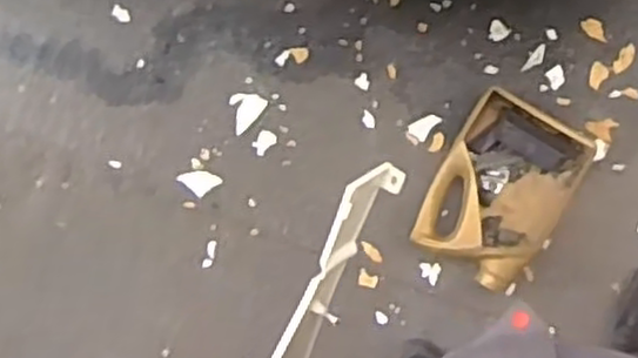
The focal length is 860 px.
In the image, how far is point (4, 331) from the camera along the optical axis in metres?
1.568

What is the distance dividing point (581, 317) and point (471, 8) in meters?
0.549

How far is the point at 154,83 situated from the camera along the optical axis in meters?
1.575

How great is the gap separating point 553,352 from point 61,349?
118.7 cm

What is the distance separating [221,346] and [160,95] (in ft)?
1.501

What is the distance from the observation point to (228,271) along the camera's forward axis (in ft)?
5.003

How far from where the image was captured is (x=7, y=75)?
5.348 feet

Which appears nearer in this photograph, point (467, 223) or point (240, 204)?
point (467, 223)

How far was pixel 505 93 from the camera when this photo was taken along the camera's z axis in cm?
137.8

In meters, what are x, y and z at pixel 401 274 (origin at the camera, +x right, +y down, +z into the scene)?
(0.141, 0.162, 1.453)

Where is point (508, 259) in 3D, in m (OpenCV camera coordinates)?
(0.307, 0.132, 1.368)

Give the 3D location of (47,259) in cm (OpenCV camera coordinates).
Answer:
(-47.4, 14.3, 157.0)

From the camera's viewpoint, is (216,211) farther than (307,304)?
Yes

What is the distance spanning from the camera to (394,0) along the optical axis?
4.837ft

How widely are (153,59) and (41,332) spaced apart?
521mm

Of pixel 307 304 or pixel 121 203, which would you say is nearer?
pixel 307 304

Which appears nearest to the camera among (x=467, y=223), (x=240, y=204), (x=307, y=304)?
(x=307, y=304)

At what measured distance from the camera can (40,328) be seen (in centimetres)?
156.4

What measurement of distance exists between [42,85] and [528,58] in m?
0.871

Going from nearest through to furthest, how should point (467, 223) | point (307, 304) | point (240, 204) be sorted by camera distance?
point (307, 304) → point (467, 223) → point (240, 204)

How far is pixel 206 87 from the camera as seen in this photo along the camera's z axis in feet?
5.092

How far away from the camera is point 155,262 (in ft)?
5.077

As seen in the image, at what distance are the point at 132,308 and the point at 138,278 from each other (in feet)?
0.171
